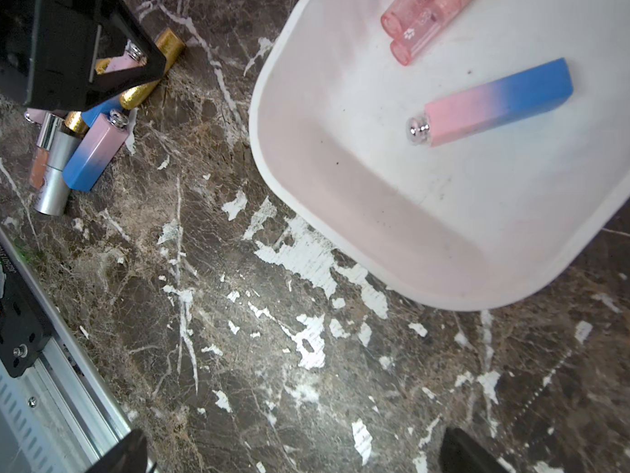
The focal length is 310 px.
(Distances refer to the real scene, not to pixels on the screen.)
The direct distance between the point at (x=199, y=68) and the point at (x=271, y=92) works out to 13 centimetres.
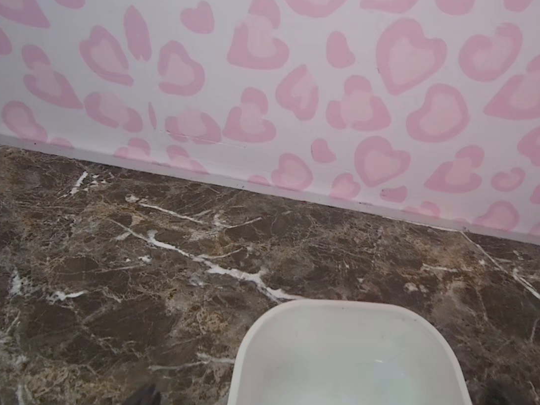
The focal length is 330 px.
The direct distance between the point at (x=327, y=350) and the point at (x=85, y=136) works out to 43 centimetres.
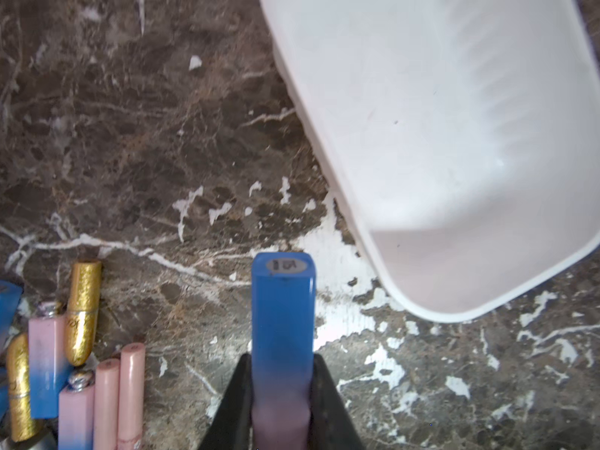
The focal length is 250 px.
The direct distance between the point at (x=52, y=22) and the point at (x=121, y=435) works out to 30 centimetres.
